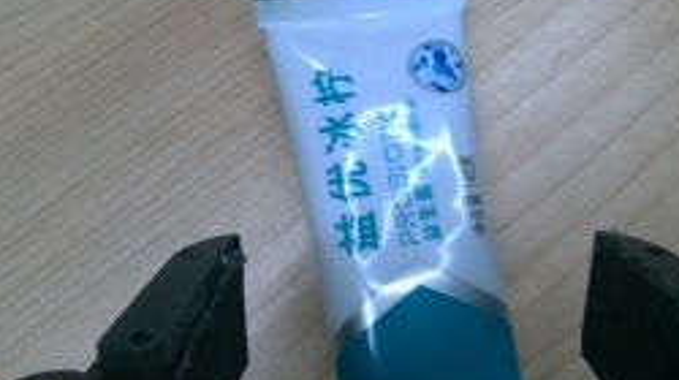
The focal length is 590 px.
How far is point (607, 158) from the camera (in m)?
0.13
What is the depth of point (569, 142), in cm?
13.0
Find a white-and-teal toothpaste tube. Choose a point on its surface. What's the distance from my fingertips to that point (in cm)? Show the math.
Where the fingertips would meet: at (406, 280), depth ≈ 11.4 cm
White-and-teal toothpaste tube: at (406, 270), depth ≈ 11.3 cm
Forward = object depth - fingertip depth = 11.3 - 11.4 = -0.1 cm
Right of the fingertips ≈ 0.0 cm
Down from the fingertips ≈ -0.2 cm
Total distance = sqrt(forward^2 + right^2 + down^2) = sqrt((-0.1)^2 + 0.0^2 + (-0.2)^2) = 0.2 cm
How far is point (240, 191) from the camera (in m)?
0.14
